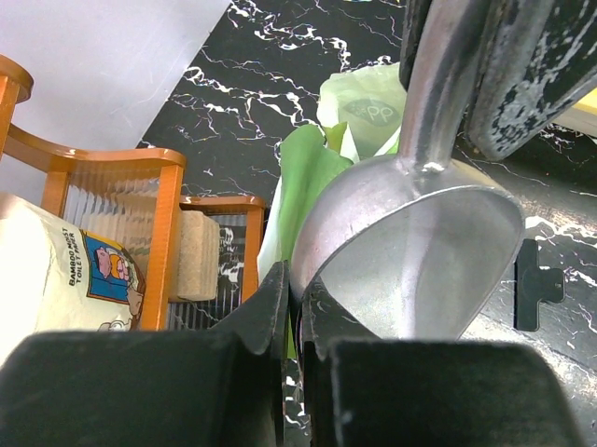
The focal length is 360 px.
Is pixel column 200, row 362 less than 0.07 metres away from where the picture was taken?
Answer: yes
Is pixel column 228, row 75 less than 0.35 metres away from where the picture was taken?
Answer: no
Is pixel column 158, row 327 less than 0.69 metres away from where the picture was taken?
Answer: yes
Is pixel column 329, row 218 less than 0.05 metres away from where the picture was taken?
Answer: no
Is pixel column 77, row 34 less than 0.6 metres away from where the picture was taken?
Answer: yes
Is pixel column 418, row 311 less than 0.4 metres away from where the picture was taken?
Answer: yes
